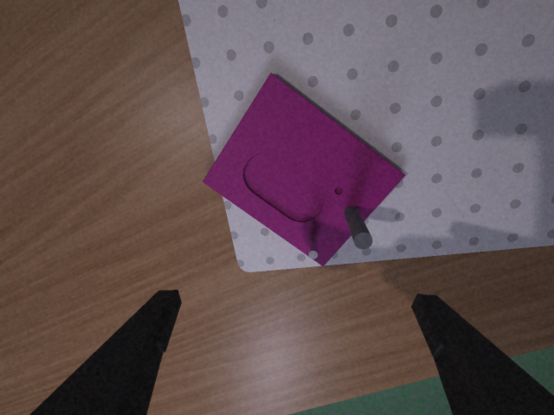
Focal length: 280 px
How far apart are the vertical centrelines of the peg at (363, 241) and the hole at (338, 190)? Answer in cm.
about 2.1 centimetres
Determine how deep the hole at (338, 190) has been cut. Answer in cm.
about 0.3 centimetres
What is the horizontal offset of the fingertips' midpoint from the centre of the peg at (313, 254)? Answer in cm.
about 2.4 centimetres
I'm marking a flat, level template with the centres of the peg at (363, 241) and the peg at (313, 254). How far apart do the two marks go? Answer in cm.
about 3.9 centimetres
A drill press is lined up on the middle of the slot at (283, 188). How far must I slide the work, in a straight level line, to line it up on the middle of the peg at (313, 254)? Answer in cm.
about 5.0 centimetres
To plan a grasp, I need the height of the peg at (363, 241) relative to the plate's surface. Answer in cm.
about 5.7 centimetres
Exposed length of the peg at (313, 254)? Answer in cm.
about 3.2 centimetres
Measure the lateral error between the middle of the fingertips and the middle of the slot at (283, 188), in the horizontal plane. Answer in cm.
about 2.7 centimetres
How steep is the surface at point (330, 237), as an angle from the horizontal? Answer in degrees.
about 0 degrees
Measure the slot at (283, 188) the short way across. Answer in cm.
about 3.7 centimetres
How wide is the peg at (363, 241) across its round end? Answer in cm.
about 1.2 centimetres
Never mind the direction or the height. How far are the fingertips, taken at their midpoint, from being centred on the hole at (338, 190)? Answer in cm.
about 3.5 centimetres
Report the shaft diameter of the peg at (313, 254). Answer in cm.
about 0.7 centimetres
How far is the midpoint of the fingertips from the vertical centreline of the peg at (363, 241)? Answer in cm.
about 3.9 centimetres
